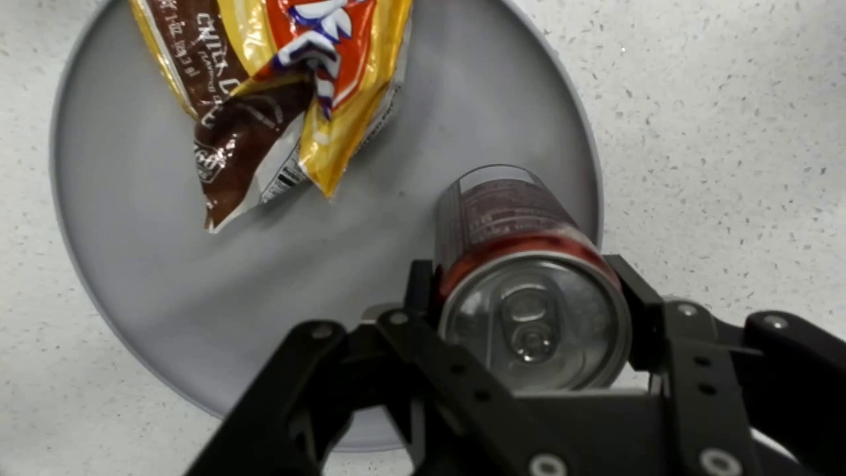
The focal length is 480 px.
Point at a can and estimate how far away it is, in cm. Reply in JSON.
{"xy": [530, 295], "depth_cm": 14.1}
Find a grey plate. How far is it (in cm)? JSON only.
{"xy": [201, 295], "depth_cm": 26.5}
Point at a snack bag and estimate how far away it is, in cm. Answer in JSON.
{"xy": [283, 68], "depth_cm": 16.5}
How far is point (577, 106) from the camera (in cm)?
19.9
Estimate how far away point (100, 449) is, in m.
0.320
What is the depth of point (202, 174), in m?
0.198
